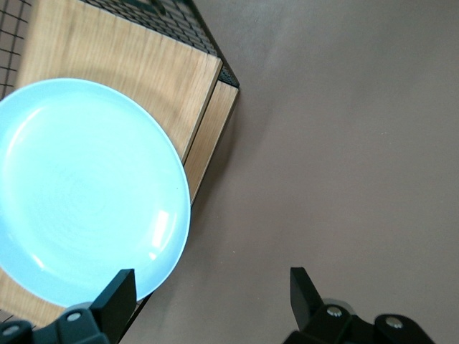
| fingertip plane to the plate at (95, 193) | 6.5 centimeters |
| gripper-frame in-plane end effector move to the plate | left by 9.8 centimeters, up by 3.6 centimeters |
